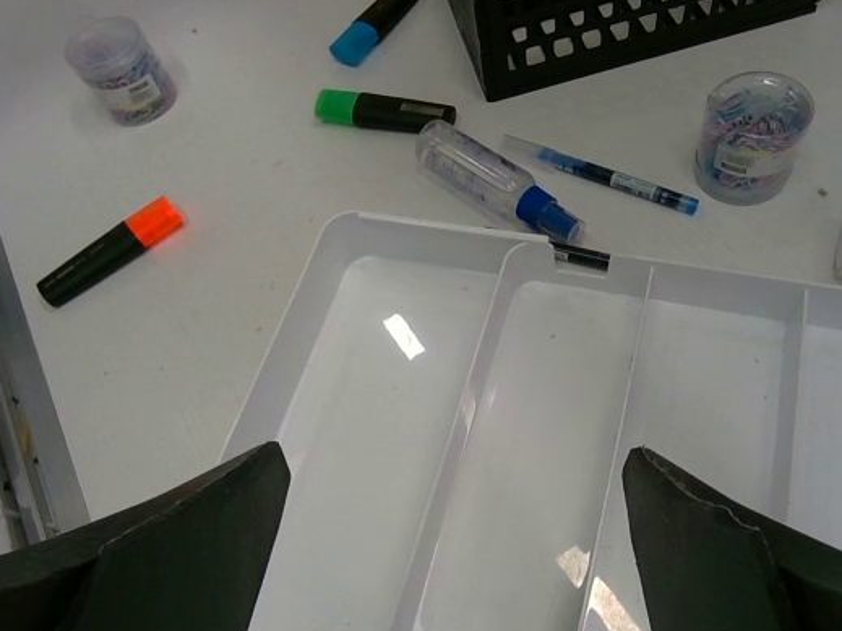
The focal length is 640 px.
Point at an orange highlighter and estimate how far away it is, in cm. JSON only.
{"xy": [158, 219], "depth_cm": 44.1}
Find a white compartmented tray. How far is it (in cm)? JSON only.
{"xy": [459, 386], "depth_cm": 36.6}
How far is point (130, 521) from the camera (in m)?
0.097
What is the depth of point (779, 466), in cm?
31.8
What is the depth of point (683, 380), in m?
0.350
